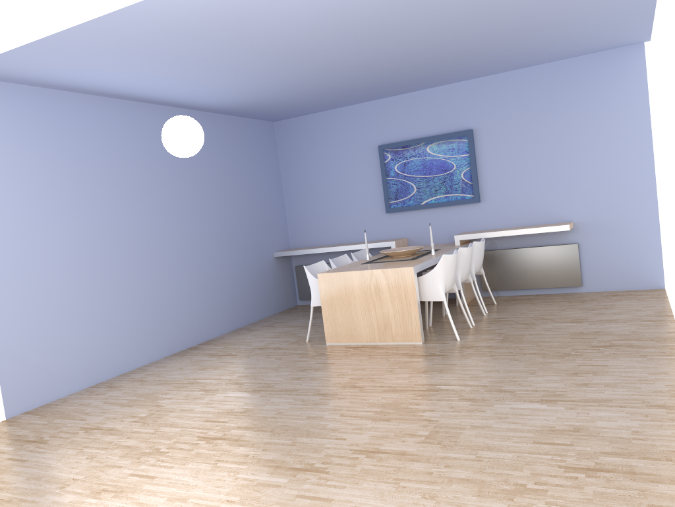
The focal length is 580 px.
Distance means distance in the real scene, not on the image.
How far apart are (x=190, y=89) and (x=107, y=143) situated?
0.98 meters

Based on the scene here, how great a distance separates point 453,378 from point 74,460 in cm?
256

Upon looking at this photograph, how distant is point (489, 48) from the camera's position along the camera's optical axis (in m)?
5.74

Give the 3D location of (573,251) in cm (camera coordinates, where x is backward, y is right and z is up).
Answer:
(-681, 274, 3)

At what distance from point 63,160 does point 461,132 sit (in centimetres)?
450

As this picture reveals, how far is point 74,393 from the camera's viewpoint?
5149 millimetres

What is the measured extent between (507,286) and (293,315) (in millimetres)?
2767

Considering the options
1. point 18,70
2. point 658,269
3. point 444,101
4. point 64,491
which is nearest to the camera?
point 64,491

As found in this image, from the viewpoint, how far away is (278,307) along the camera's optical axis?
8197 mm

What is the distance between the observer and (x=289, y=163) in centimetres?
844

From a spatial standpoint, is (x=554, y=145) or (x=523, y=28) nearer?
(x=523, y=28)

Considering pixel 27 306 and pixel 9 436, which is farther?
pixel 27 306

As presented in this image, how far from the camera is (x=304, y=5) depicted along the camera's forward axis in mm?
3929

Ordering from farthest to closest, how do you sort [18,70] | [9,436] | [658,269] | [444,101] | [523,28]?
[444,101], [658,269], [523,28], [18,70], [9,436]

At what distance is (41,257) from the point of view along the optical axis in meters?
5.00

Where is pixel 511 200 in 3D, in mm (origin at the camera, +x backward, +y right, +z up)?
(-7123, 2124, 647)

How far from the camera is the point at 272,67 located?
5.43 meters

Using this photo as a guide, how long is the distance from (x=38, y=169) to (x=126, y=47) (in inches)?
58.0

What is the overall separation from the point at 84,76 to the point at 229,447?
11.2 feet

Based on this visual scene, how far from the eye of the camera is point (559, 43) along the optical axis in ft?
19.4

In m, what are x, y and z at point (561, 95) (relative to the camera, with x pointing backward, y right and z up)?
(-6.74, 2.59, 1.82)

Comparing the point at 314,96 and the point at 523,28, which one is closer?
the point at 523,28

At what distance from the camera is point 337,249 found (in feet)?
25.4
